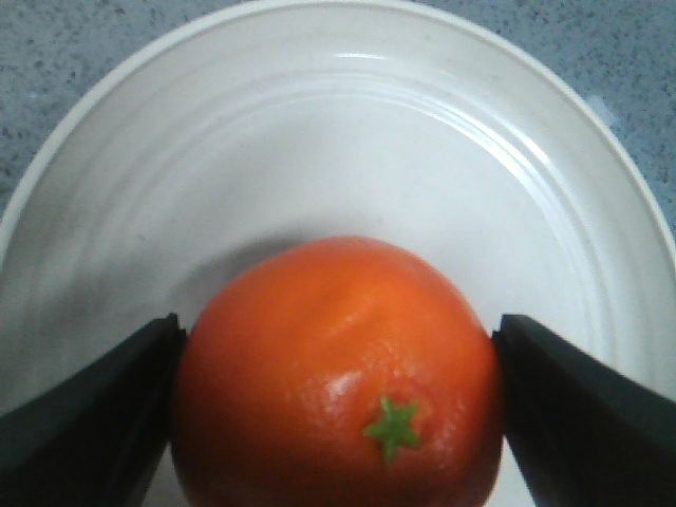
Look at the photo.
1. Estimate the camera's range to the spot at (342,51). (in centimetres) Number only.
16.0
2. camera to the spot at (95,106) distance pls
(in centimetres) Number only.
12.5
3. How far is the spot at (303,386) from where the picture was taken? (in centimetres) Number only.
8.4
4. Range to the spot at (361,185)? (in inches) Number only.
6.7
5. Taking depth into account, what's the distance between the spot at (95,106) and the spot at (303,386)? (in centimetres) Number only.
8.6
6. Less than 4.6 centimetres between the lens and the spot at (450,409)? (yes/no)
no
